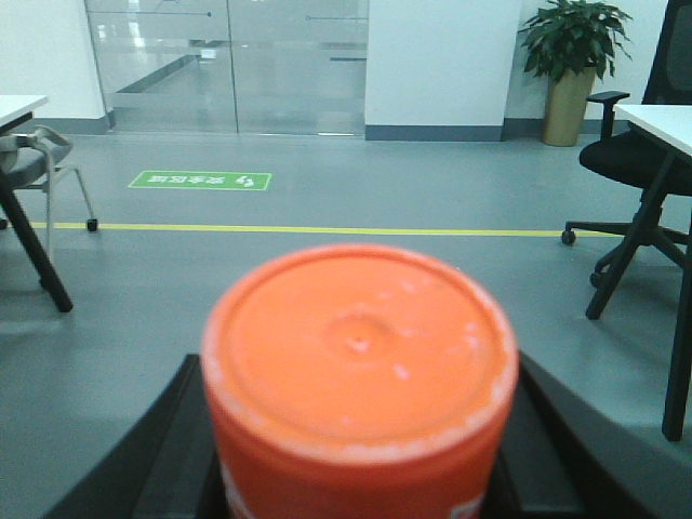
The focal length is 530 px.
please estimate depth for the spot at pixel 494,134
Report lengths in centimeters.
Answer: 385.3
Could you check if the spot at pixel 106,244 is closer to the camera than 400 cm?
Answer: Yes.
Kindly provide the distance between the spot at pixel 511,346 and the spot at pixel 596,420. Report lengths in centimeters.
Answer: 1.8
